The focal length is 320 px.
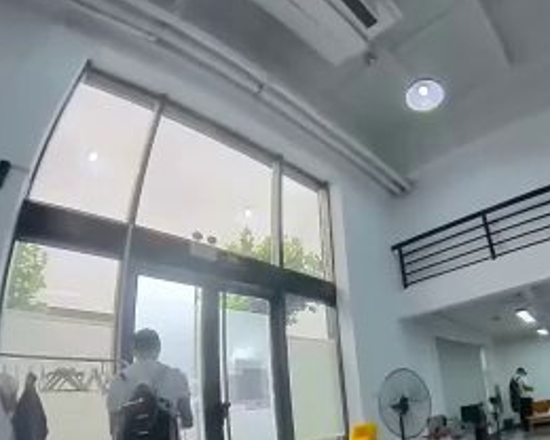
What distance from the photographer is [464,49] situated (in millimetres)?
4173

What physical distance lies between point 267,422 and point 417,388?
1649 mm

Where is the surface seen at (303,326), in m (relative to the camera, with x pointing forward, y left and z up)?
(3.623, -0.295, -1.222)

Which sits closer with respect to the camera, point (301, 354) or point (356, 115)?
point (301, 354)

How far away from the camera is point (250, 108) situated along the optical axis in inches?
166.05

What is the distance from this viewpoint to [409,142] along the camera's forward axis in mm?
5443

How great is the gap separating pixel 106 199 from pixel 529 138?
513.3 centimetres

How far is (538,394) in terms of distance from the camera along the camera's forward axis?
3.842 meters

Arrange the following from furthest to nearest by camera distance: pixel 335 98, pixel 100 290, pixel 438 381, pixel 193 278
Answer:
pixel 335 98
pixel 438 381
pixel 193 278
pixel 100 290

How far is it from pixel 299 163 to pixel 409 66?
217.9cm

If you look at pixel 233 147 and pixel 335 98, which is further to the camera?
pixel 335 98

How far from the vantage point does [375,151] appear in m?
5.447

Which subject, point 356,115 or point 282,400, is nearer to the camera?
point 282,400

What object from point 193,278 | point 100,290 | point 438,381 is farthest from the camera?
point 438,381

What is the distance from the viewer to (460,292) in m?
3.709

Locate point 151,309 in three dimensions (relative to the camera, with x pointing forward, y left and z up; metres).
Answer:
(2.764, 1.087, -0.703)

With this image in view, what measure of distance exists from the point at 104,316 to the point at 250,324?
53.83 inches

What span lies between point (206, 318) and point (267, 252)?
114.9cm

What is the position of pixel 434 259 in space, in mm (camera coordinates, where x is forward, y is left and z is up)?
(4360, -2330, -477)

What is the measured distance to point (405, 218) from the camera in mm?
5103

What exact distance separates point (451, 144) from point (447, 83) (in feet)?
3.184

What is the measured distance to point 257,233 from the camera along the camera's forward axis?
3899mm

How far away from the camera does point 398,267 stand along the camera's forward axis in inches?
191.66
